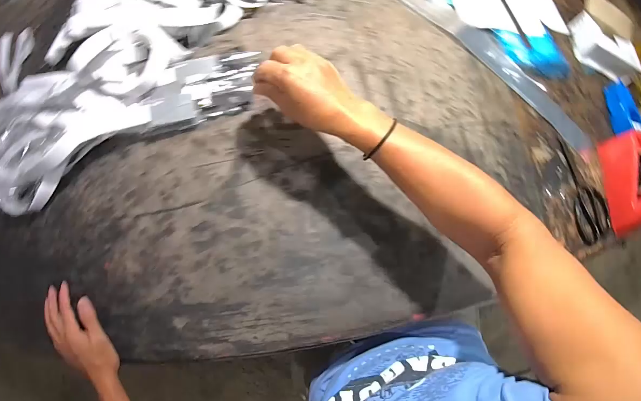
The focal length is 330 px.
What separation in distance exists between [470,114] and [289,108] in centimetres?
32.8

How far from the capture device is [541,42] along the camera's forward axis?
56.2cm

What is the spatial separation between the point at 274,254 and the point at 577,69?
0.789 m

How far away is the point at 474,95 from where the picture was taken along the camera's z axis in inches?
20.42

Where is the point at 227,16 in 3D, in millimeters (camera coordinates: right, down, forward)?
(-161, -293, 465)

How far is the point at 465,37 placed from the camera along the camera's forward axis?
1.784 feet

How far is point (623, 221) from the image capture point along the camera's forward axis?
0.453m

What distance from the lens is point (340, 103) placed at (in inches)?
13.41

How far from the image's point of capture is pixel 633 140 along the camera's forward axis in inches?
17.13

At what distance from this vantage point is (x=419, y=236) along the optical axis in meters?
0.447

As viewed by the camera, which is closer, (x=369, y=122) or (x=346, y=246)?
(x=369, y=122)

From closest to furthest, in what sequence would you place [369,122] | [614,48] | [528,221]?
1. [528,221]
2. [369,122]
3. [614,48]

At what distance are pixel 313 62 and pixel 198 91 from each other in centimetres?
19.7

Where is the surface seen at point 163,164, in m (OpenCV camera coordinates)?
(-0.228, -0.047, 0.437)

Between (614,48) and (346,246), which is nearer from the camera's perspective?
(346,246)

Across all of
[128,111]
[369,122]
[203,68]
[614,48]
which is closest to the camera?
[369,122]

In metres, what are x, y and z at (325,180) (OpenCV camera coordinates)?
(0.007, -0.027, 0.456)

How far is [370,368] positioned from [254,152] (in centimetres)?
32.1

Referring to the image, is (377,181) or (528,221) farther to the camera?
(377,181)

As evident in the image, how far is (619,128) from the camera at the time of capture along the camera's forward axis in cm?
51.4

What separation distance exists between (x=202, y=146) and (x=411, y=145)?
0.944 feet

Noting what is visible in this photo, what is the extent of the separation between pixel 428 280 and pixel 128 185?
445 millimetres

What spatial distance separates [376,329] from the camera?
1.368 ft
